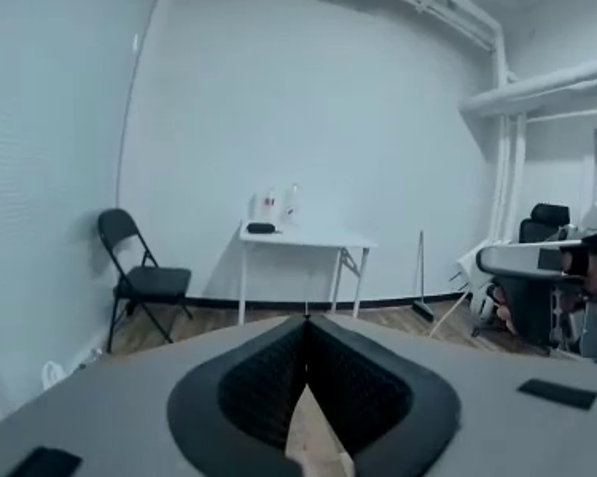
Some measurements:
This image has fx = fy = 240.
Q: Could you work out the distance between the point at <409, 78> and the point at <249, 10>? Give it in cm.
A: About 154.4 cm apart.
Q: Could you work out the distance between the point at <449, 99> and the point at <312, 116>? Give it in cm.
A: About 150.3 cm apart.
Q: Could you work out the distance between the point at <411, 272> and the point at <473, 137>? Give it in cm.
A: About 159.9 cm apart.
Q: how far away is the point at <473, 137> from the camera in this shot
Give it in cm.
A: I'd estimate 206.2 cm.
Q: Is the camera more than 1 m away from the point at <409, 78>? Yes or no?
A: Yes.
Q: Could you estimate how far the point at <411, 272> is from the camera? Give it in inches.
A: Maybe 88.2 in.
